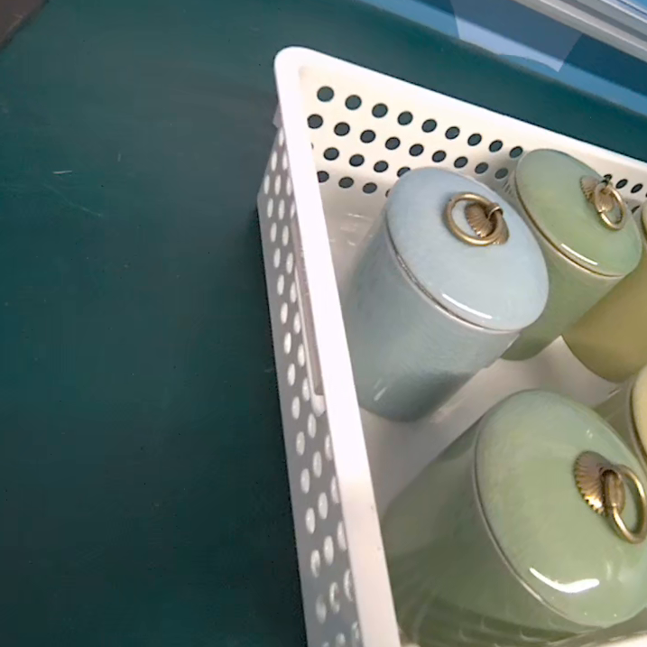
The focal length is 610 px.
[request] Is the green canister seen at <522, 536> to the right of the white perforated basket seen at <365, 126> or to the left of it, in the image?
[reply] right
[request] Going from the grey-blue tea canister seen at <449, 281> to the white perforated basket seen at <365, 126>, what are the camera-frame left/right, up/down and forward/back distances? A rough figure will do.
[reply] 0.04m left, 0.08m up and 0.08m forward
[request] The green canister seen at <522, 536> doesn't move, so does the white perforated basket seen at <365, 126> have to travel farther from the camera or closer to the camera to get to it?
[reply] closer
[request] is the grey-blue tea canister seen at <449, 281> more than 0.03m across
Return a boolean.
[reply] true
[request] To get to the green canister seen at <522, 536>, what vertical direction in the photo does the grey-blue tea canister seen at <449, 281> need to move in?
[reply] down
